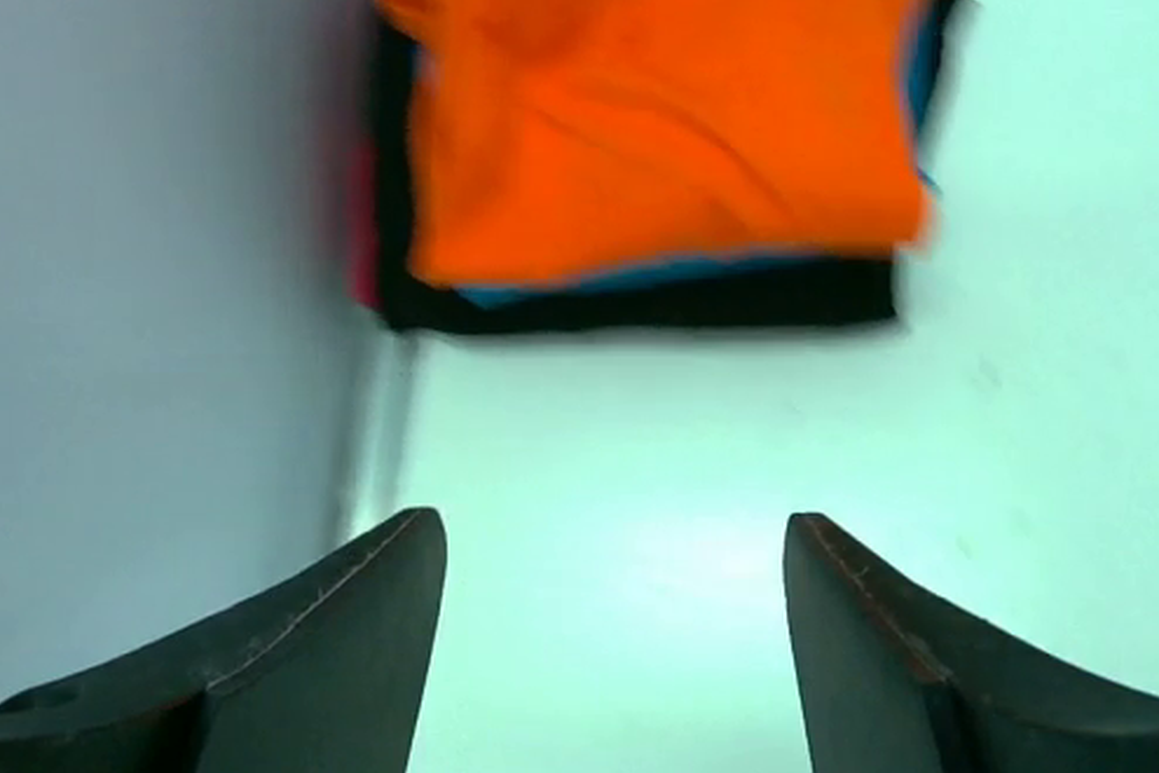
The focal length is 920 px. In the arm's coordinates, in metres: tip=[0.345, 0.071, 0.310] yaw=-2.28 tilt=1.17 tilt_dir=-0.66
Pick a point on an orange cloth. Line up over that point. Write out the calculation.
Orange cloth: at (663, 36)
Spot straight below the gripper: (708, 636)
Gap right in the image ≈ -0.014 m
Gap up in the image ≈ 0.274 m
Image right, in the arm's axes = (cos(yaw), sin(yaw)) = (cos(-2.28), sin(-2.28)) = (-0.651, -0.759)
Image up, in the arm's axes = (-sin(yaw), cos(yaw)) = (0.759, -0.651)
Move = gap right · image right + gap up · image up = -0.014 · (-0.651, -0.759) + 0.274 · (0.759, -0.651) = (0.217, -0.168) m
New position = tip + move = (0.345, 0.071) + (0.217, -0.168) = (0.562, -0.097) m
Distance to move = √(0.217² + (-0.168)²) = 0.274 m
Lined up before the move (within 0.02 m)? 0.274 ≥ 0.02, so no
